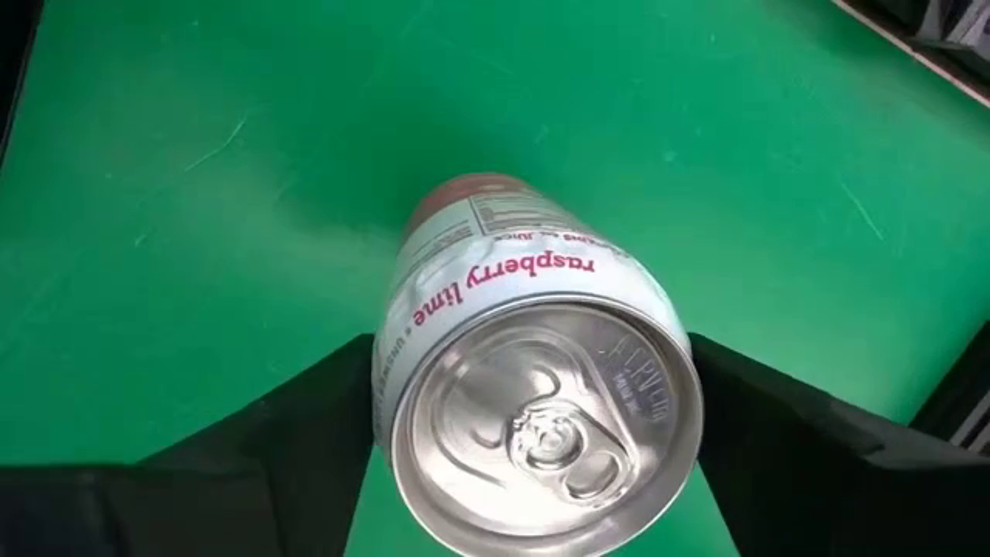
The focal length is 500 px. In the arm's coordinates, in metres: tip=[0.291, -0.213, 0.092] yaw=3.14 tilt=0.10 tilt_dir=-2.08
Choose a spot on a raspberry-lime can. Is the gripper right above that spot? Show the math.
Raspberry-lime can: at (532, 386)
Spot straight below the gripper: (539, 358)
Error right in the picture: about -0.004 m
Error up in the picture: about 0.006 m, ignoring height (the point only appears below the landing spot because of the viewpoint)
Picture right, in the arm's axes = (cos(yaw), sin(yaw)) = (cos(3.14), sin(3.14)) = (-1.000, 0.002)
Picture up, in the arm's axes = (-sin(yaw), cos(yaw)) = (-0.002, -1.000)
Move = error right * picture right + error up * picture up = -0.004 * (-1.000, 0.002) + 0.006 * (-0.002, -1.000) = (0.004, -0.006) m
Goal = tip + move = (0.291, -0.213) + (0.004, -0.006) = (0.295, -0.219) m
Distance to move = sqrt(0.004^2 + (-0.006)^2) = 0.007 m
Lined up (within 0.02 m)? 0.007 < 0.02, so yes
